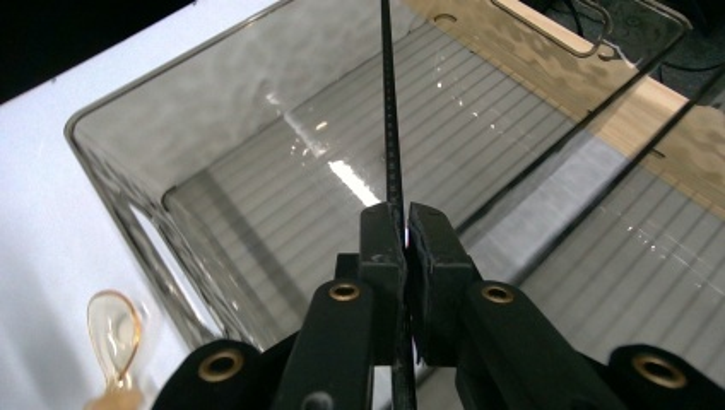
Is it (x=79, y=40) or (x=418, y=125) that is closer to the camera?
(x=418, y=125)

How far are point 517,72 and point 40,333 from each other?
0.338 metres

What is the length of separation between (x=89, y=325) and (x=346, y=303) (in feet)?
0.683

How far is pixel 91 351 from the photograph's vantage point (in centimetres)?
19.9

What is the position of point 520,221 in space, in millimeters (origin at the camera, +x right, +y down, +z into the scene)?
(93, 9, 217)

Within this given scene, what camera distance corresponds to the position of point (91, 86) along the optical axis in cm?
28.2

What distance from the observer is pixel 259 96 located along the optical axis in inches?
9.16

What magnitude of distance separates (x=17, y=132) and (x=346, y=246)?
257mm

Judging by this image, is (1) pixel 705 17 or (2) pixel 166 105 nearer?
(2) pixel 166 105

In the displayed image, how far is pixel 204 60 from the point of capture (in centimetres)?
19.2

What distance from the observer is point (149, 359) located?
195 millimetres

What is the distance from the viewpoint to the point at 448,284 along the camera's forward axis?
7.3 cm

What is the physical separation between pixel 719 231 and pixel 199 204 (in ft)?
0.996

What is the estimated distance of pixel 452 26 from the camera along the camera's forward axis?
0.287 meters

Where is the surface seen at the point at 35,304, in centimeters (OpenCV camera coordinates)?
(-18.7, 5.7, 21.1)

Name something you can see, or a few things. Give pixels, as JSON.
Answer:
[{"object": "black chopstick", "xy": [390, 120]}]

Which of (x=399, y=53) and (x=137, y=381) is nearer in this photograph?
(x=137, y=381)

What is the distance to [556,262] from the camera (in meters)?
0.204
